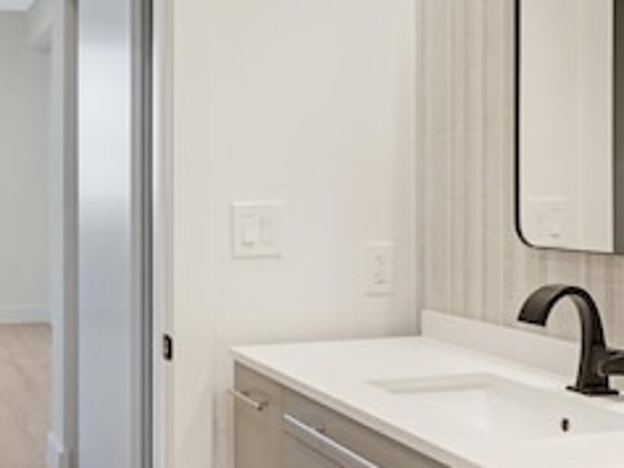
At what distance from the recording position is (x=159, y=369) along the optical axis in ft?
6.85

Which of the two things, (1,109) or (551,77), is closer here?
(551,77)

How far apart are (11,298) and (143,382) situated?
5543mm

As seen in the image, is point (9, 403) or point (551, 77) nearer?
point (551, 77)

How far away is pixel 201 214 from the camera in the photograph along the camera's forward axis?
204cm

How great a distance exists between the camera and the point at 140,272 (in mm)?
2863

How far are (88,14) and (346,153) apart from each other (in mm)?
1734

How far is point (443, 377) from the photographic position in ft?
6.13

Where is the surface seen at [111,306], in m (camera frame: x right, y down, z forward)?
(-0.71, 0.25, 3.12)

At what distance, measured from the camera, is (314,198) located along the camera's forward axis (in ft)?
7.14

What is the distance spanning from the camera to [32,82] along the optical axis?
795 centimetres

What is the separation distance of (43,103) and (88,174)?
15.8 feet

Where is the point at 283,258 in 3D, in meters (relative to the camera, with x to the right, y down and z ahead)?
(-0.07, 0.06, 2.15)

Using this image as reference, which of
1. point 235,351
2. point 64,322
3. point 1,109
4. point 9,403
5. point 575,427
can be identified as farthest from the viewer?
point 1,109

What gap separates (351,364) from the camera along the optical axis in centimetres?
193

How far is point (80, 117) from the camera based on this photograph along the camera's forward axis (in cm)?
363

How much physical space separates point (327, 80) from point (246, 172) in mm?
304

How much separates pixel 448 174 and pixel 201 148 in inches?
23.3

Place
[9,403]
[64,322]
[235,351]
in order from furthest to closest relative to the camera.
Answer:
[9,403] → [64,322] → [235,351]

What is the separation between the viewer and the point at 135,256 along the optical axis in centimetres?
288

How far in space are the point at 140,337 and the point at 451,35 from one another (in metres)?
1.39

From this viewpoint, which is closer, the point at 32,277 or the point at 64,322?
the point at 64,322

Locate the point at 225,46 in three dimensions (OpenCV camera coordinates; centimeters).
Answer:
(-20, -43, 206)
